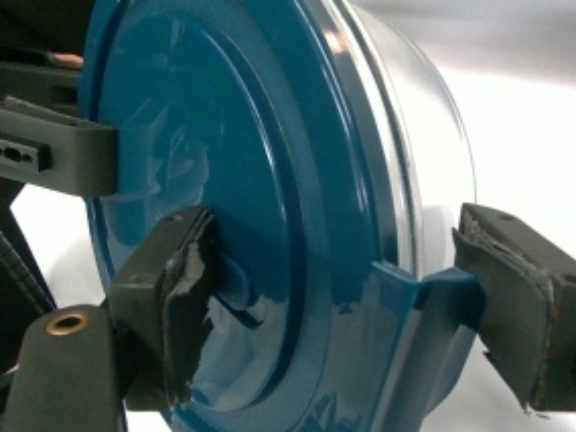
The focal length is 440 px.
<question>What is the true 3D distance from the spot at pixel (228, 69) to the spot at pixel (372, 189)? Round it.</question>
<answer>4 cm</answer>
<question>between the spot at pixel (195, 51) and the spot at pixel (372, 189) which is further from camera</question>
<answer>The spot at pixel (195, 51)</answer>
<question>how far the spot at pixel (195, 51) from the spot at pixel (323, 357)
Round it.</question>
<answer>7 cm</answer>
<question>Measure how much further back the spot at pixel (45, 222) is relative to the spot at pixel (297, 17). Round it.</question>
<answer>31 cm</answer>
<question>How far from the camera would you say the spot at pixel (323, 357) is? Round it.</question>
<answer>8 cm</answer>
